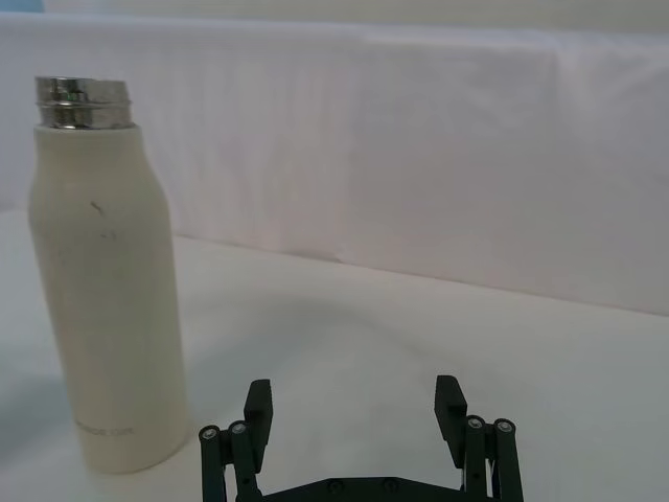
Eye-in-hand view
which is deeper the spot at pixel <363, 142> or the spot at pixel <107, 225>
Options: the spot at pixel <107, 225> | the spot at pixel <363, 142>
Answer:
the spot at pixel <363, 142>
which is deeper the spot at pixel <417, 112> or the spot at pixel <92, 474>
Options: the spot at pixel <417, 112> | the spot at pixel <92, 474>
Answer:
the spot at pixel <417, 112>
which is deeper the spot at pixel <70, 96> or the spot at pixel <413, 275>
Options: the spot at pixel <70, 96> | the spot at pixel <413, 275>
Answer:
the spot at pixel <413, 275>
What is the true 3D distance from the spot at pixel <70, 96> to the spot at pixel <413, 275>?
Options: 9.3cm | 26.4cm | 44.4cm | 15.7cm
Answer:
44.4cm
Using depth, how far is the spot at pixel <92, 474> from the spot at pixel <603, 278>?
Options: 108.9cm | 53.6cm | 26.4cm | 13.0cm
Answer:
53.6cm
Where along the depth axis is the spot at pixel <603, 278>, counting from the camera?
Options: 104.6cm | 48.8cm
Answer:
48.8cm
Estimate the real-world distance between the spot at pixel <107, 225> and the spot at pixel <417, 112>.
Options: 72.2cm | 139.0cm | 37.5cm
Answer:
37.5cm
